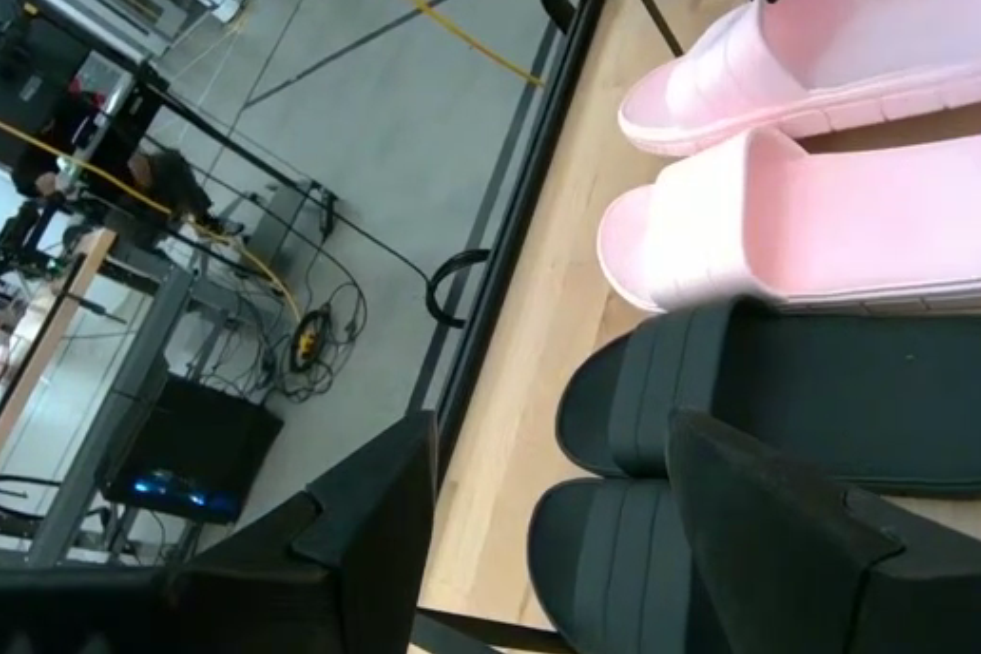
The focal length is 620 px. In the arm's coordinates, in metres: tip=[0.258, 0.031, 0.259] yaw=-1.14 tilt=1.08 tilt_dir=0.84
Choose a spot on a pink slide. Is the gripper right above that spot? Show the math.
Pink slide: at (943, 223)
Where the gripper would land: (827, 597)
Error right in the image ≈ 0.094 m
Error up in the image ≈ 0.147 m
Image right, in the arm's axes = (cos(yaw), sin(yaw)) = (cos(-1.14), sin(-1.14)) = (0.418, -0.909)
Image up, in the arm's axes = (-sin(yaw), cos(yaw)) = (0.909, 0.418)
Move = error right × image right + error up × image up = 0.094 × (0.418, -0.909) + 0.147 × (0.909, 0.418) = (0.173, -0.024) m
Target = tip + move = (0.258, 0.031) + (0.173, -0.024) = (0.431, 0.007) m
Length of the move = √(0.173² + (-0.024)²) = 0.175 m
Lined up (within 0.02 m)? 0.175 ≥ 0.02, so no
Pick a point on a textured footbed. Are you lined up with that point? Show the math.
Textured footbed: at (930, 403)
Where the gripper would land: (827, 597)
Error right in the image ≈ 0.061 m
Error up in the image ≈ 0.068 m
Image right, in the arm's axes = (cos(yaw), sin(yaw)) = (cos(-1.14), sin(-1.14)) = (0.418, -0.909)
Image up, in the arm's axes = (-sin(yaw), cos(yaw)) = (0.909, 0.418)
Move = error right × image right + error up × image up = 0.061 × (0.418, -0.909) + 0.068 × (0.909, 0.418) = (0.087, -0.027) m
Target = tip + move = (0.258, 0.031) + (0.087, -0.027) = (0.345, 0.004) m
Length of the move = √(0.087² + (-0.027)²) = 0.091 m
Lined up (within 0.02 m)? 0.091 ≥ 0.02, so no
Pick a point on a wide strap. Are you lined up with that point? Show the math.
Wide strap: at (677, 343)
Where the gripper would land: (827, 597)
Error right in the image ≈ -0.031 m
Error up in the image ≈ 0.120 m
Image right, in the arm's axes = (cos(yaw), sin(yaw)) = (cos(-1.14), sin(-1.14)) = (0.418, -0.909)
Image up, in the arm's axes = (-sin(yaw), cos(yaw)) = (0.909, 0.418)
Move = error right × image right + error up × image up = -0.031 × (0.418, -0.909) + 0.120 × (0.909, 0.418) = (0.096, 0.078) m
Target = tip + move = (0.258, 0.031) + (0.096, 0.078) = (0.354, 0.109) m
Length of the move = √(0.096² + 0.078²) = 0.124 m
Lined up (within 0.02 m)? 0.124 ≥ 0.02, so no
